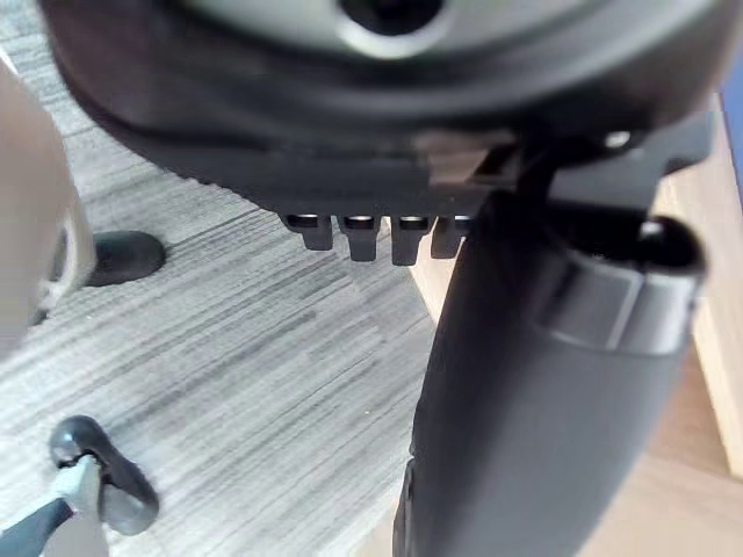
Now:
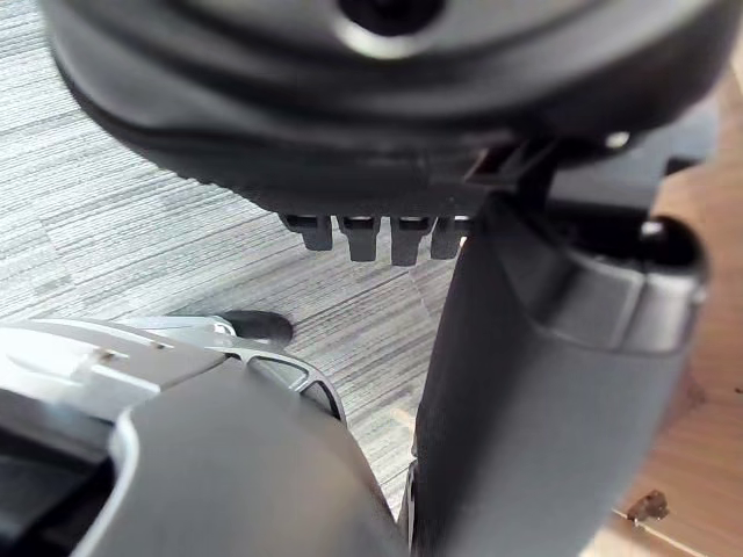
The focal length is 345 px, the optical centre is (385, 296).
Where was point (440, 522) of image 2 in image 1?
on the gripper
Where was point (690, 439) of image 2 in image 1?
hidden
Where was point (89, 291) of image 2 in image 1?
out of view
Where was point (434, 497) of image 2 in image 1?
on the gripper
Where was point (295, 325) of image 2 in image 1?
[170, 248]
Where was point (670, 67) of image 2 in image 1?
on the gripper
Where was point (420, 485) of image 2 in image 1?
on the gripper
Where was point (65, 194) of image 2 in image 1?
out of view
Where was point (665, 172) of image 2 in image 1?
on the gripper
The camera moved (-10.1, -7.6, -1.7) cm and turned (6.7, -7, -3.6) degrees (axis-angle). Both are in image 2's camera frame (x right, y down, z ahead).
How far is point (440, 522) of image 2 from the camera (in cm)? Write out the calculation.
Same point in image 1: it moves with the camera, so can't triangulate
Depth by eye ≈ 6.6 cm
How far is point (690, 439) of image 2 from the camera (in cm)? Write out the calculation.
Same point in image 1: hidden, so can't triangulate
Depth by eye ≈ 65.3 cm
